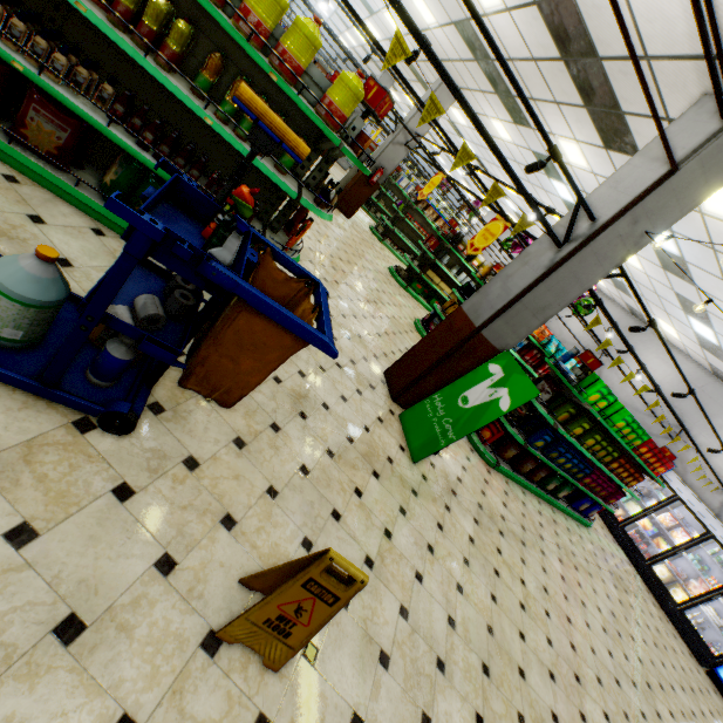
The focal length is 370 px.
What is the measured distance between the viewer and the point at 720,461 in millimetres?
10193

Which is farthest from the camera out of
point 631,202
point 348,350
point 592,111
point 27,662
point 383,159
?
point 383,159

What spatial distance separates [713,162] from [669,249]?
4397mm

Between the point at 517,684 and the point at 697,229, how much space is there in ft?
23.5

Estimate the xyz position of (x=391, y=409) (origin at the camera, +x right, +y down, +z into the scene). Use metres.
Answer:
(0.43, 0.67, 5.23)

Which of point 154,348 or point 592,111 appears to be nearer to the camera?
point 154,348

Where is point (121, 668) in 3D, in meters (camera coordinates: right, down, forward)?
(-0.99, 1.27, 1.58)

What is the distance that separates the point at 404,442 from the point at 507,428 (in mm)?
2516

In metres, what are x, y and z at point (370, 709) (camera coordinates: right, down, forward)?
(0.06, 2.05, 2.22)

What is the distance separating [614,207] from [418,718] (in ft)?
16.6

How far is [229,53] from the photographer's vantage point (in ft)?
10.5

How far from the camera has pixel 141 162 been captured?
3078 millimetres

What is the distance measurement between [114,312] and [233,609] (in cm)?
169

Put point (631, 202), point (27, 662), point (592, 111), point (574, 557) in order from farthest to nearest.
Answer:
point (574, 557) → point (592, 111) → point (631, 202) → point (27, 662)

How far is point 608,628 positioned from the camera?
5723 mm

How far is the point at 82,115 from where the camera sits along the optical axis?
2851 mm

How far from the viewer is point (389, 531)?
3433mm

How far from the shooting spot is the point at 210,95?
3361 millimetres

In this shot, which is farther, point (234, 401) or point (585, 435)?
point (585, 435)

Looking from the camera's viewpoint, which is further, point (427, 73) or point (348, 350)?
point (427, 73)

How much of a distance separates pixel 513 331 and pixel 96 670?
4872mm

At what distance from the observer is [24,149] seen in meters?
3.01

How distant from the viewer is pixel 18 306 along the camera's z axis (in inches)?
72.5
